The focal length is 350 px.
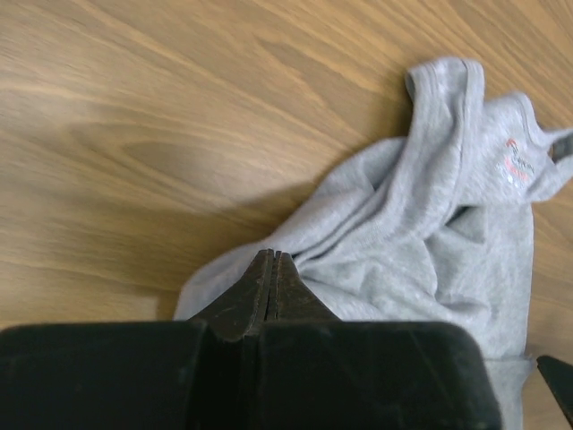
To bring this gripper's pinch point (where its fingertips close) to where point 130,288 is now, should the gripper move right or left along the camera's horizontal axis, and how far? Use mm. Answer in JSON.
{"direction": "left", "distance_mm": 76}

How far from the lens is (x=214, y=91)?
179 millimetres

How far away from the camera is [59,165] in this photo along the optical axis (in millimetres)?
155

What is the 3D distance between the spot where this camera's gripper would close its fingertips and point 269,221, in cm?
6.0

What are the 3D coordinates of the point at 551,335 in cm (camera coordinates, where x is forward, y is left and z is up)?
(40.0, -30.3, -13.3)

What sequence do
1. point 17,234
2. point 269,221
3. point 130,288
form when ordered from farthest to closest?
point 269,221 → point 130,288 → point 17,234

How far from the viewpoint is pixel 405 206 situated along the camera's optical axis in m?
0.219

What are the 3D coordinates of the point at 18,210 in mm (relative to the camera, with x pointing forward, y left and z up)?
(151, 118, 4)

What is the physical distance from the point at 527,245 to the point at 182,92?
0.331 m

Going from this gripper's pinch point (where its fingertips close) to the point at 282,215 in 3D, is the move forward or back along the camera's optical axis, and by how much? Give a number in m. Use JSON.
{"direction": "forward", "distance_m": 0.061}

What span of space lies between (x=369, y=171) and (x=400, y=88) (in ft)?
0.205

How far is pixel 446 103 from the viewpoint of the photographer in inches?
8.54

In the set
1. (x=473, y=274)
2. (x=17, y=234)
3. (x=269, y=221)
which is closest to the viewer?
(x=17, y=234)

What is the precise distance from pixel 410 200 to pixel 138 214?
0.158 meters

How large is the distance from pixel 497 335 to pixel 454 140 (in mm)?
227

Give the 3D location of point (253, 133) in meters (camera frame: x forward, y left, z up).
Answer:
(0.193, 0.019, 0.047)

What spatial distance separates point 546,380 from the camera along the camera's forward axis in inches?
13.54

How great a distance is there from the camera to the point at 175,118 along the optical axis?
0.568 ft

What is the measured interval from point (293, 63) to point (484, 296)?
268 mm

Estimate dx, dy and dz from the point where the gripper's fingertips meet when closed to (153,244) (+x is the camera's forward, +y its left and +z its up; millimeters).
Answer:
(31, 64, 4)

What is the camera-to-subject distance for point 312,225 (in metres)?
0.195

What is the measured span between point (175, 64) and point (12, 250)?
0.113m

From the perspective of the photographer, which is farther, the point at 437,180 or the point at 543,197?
the point at 543,197

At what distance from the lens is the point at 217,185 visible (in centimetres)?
18.9

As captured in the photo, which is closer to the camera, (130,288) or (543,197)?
(130,288)

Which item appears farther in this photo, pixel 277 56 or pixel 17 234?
pixel 277 56

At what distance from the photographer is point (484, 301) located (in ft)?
1.050
